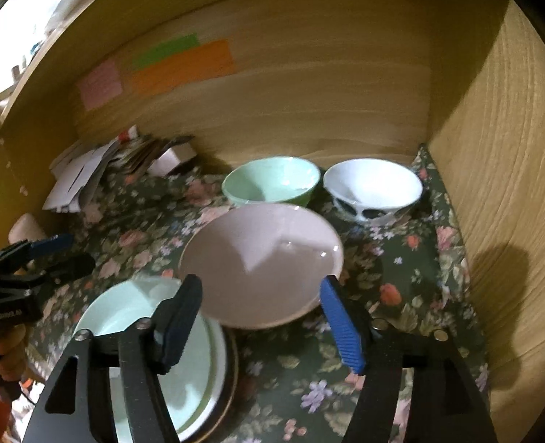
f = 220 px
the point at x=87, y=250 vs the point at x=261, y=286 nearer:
The point at x=261, y=286
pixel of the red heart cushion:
No red heart cushion in view
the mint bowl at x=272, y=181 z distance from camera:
39 centimetres
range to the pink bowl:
26 centimetres
